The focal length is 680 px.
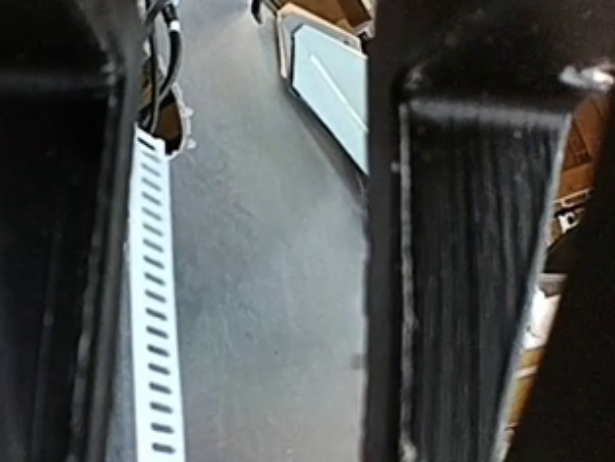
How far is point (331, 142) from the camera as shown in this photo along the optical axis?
0.769m

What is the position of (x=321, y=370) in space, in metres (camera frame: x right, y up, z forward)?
(0.012, -0.111, 0.532)

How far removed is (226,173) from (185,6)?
0.164 meters

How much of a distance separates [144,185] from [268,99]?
0.885 feet

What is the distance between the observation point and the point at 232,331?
17.08 inches

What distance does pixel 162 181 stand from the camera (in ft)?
1.380

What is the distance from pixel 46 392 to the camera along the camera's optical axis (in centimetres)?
4.7

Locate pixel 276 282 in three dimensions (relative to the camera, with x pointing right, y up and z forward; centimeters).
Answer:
(-2.4, -3.9, 51.6)

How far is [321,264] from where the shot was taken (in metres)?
0.611

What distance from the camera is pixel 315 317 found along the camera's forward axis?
1.835 ft

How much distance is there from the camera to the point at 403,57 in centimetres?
5.9

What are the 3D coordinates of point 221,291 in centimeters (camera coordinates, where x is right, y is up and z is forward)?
(-5.6, -4.0, 43.8)

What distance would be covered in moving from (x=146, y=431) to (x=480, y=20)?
1.030ft

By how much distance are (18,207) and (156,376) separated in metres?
0.309

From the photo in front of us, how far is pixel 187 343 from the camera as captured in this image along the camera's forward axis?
1.257 feet

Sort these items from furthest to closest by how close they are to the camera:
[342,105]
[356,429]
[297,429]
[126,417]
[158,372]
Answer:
1. [342,105]
2. [356,429]
3. [297,429]
4. [158,372]
5. [126,417]

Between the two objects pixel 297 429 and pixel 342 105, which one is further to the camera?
pixel 342 105

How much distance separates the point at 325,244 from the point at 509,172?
0.580 m

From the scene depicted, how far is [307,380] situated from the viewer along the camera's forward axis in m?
0.503

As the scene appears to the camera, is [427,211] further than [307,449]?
No

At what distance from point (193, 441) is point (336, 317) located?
26.4 cm

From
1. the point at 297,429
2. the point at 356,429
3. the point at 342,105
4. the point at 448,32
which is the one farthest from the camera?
the point at 342,105

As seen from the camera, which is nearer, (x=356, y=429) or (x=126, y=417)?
(x=126, y=417)
